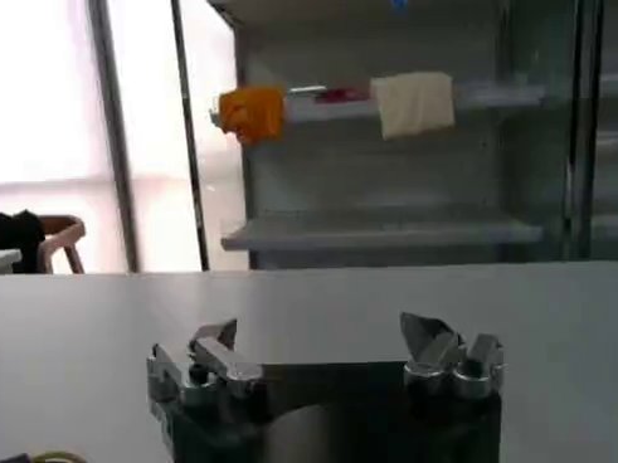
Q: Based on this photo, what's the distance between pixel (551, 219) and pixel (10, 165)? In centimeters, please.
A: approx 234.2 cm
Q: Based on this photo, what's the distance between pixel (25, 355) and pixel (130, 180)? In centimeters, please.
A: approx 164.1 cm
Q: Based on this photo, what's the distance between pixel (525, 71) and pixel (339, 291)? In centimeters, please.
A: approx 106.8 cm
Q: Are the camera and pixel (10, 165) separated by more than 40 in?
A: Yes
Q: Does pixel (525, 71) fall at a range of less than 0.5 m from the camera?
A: No
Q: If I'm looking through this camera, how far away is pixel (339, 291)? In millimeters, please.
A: About 550 mm from the camera.
